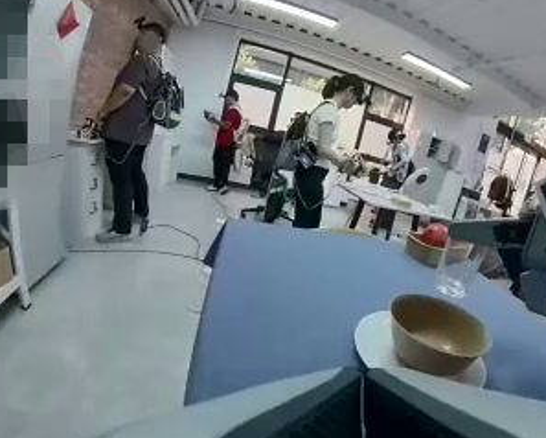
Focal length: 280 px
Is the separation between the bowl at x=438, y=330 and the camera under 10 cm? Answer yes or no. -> No.
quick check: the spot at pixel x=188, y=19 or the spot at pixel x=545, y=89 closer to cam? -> spot at pixel x=545, y=89
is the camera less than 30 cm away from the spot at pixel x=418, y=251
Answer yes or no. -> No.
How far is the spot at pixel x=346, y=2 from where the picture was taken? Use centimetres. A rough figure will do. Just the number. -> 264
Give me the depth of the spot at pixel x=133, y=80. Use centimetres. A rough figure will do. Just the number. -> 191
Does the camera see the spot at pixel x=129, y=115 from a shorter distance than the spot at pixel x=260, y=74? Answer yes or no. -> Yes.
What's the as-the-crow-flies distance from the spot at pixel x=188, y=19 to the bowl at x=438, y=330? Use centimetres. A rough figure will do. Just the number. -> 511
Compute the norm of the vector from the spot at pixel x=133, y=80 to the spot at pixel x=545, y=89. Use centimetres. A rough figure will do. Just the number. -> 505
